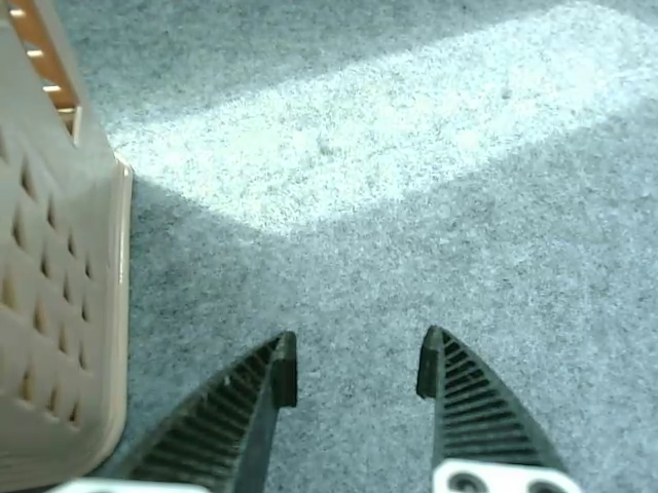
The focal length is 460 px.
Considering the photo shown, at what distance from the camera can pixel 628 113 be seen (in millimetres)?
299

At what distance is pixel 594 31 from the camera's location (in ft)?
1.100

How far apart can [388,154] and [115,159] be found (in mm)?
143

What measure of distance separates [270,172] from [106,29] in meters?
0.149

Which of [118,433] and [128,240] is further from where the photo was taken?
[128,240]

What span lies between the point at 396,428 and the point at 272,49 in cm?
23.7

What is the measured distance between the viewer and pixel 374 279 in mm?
223

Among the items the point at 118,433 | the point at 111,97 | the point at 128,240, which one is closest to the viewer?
the point at 118,433

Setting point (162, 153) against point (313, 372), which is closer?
point (313, 372)

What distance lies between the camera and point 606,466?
19.2cm

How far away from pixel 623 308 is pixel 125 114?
0.919 feet

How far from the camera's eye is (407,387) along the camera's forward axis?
20.2 cm

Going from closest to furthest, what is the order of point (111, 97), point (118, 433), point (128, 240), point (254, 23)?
point (118, 433), point (128, 240), point (111, 97), point (254, 23)

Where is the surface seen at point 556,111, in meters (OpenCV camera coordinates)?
(0.139, -0.086, 0.294)

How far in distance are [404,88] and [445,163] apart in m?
0.062

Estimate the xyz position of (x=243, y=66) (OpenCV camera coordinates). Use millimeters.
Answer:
(-57, -111, 284)

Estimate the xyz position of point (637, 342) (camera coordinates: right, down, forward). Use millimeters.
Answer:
(146, 46, 224)

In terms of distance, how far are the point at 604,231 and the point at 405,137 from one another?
120mm

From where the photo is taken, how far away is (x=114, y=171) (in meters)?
0.228

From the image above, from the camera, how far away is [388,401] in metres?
0.199

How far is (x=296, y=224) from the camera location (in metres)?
0.233

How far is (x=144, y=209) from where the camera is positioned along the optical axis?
0.753 ft

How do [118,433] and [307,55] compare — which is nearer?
[118,433]
